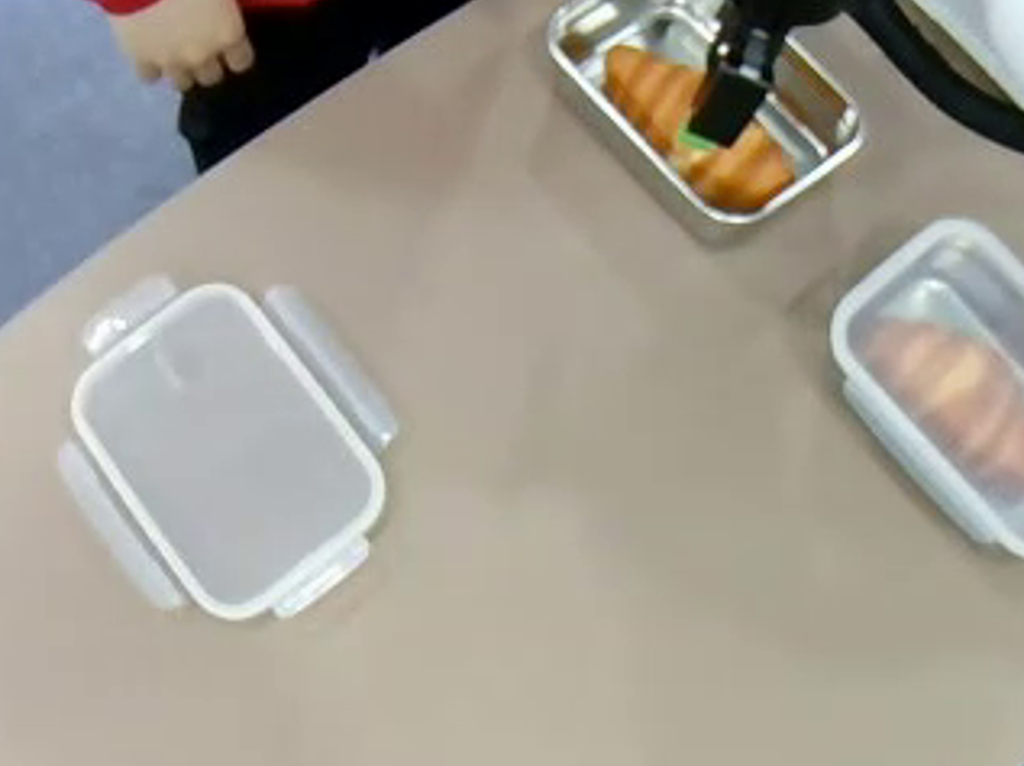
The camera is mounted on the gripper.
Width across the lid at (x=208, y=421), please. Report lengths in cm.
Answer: 13.2 cm
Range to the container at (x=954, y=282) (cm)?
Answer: 69.5 cm
